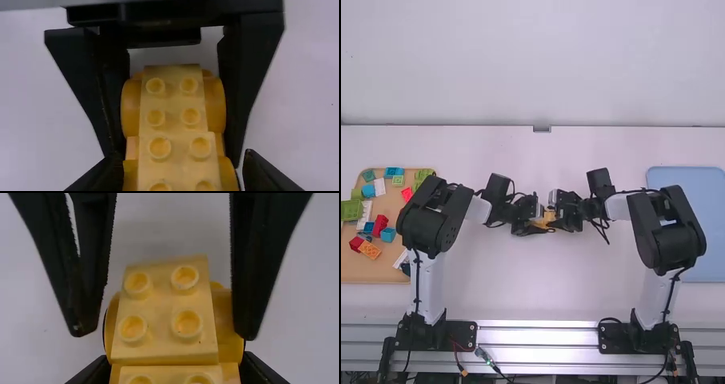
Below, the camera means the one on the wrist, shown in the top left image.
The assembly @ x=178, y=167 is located 9 millimeters from the end effector's fingertips.
